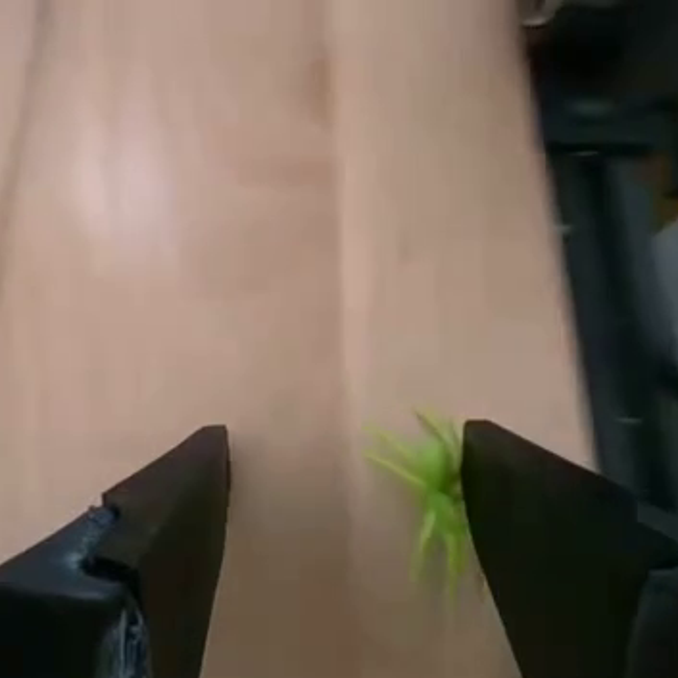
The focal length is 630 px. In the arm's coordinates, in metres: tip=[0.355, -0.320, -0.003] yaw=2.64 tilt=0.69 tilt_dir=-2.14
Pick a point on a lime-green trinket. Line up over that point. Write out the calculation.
Lime-green trinket: at (427, 494)
Spot straight below the gripper: (331, 461)
Gap right in the picture ≈ 0.017 m
Gap up in the picture ≈ -0.006 m
Picture right, in the arm's axes = (cos(yaw), sin(yaw)) = (cos(2.64), sin(2.64)) = (-0.877, 0.481)
Picture up, in the arm's axes = (-sin(yaw), cos(yaw)) = (-0.481, -0.877)
Move = gap right × picture right + gap up × picture up = 0.017 × (-0.877, 0.481) + (-0.006) × (-0.481, -0.877) = (-0.012, 0.013) m
New position = tip + move = (0.355, -0.320) + (-0.012, 0.013) = (0.343, -0.307) m
Length of the move = √((-0.012)² + 0.013²) = 0.018 m
Lined up to begin with (within 0.02 m)? 0.018 < 0.02, so yes
